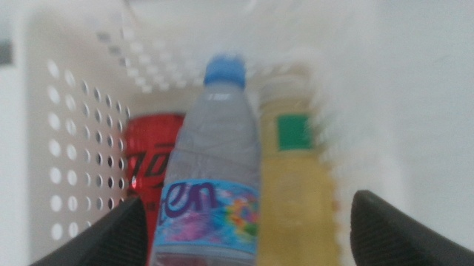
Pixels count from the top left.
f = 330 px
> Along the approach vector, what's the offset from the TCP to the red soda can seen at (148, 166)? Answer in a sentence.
To be level with the red soda can seen at (148, 166), the gripper must still advance 15.1 cm.
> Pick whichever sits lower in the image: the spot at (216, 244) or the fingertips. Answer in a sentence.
In the image, the spot at (216, 244) appears lower than the fingertips.
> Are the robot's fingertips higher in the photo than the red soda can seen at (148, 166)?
No.
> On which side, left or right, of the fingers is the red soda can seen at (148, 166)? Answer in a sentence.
Horizontally, the red soda can seen at (148, 166) is offset from the gripper to the left.
